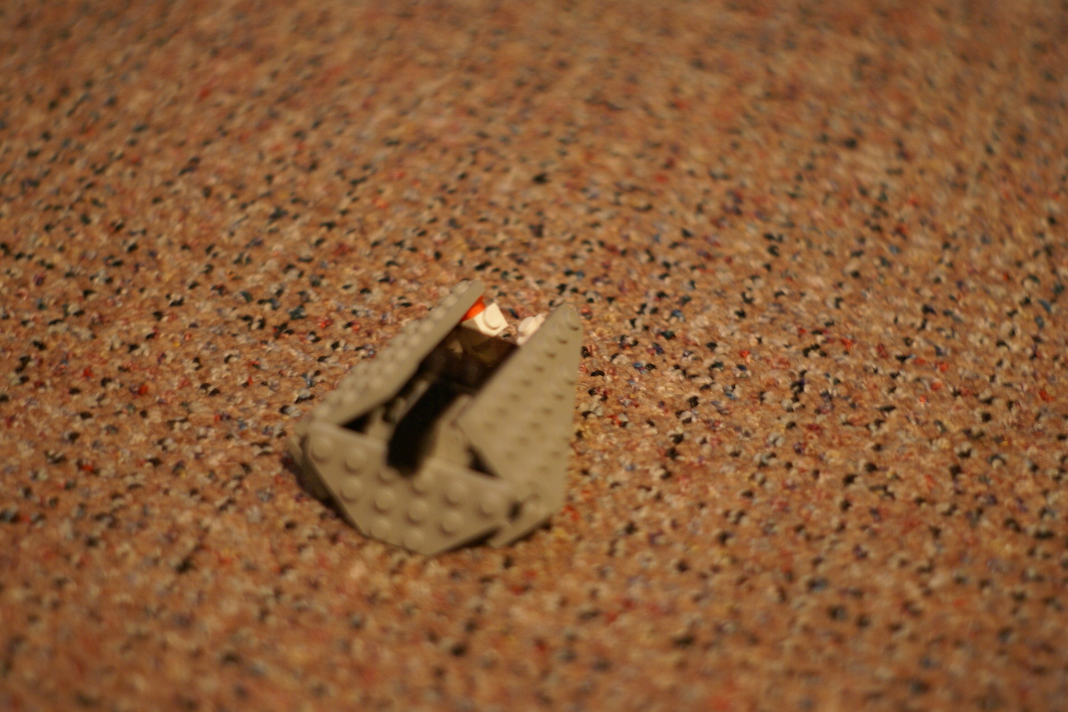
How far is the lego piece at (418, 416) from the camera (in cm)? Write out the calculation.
Endpoints: (295, 429), (572, 427)
True span ~ 6.5 cm
Span in the image = sqrt((572 - 295)**2 + (429 - 427)**2) = 277 px
Focal length ~ 2220 px
Distance from the camera = focal length * true span / span in the image = 2220 * 6.5 / 277 = 52.1 cm
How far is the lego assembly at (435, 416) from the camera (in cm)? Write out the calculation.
Endpoints: (295, 433), (572, 433)
True span ~ 6.5 cm
Span in the image = 572 - 295 = 277 px
Distance from the camera = focal length * true span / span in the image = 2220 * 6.5 / 277 = 52.1 cm
